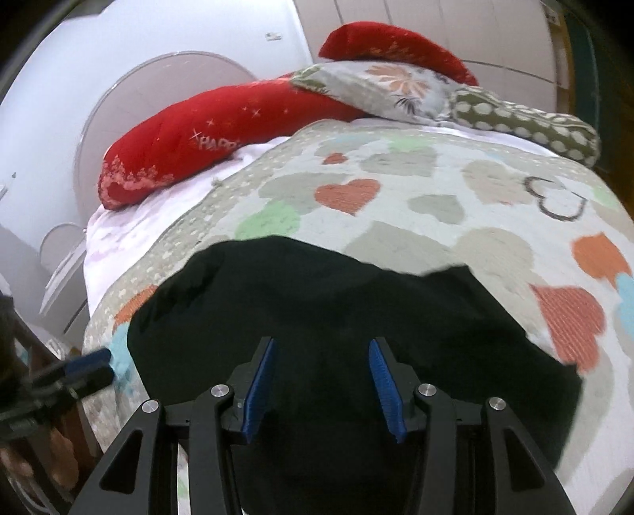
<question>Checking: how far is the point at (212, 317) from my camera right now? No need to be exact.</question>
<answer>Roughly 18 centimeters</answer>
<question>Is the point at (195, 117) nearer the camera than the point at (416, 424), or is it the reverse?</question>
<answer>The point at (416, 424)</answer>
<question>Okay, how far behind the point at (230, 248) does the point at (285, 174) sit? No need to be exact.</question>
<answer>Roughly 19 centimeters</answer>
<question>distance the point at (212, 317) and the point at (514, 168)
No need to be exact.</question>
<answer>Roughly 46 centimeters</answer>
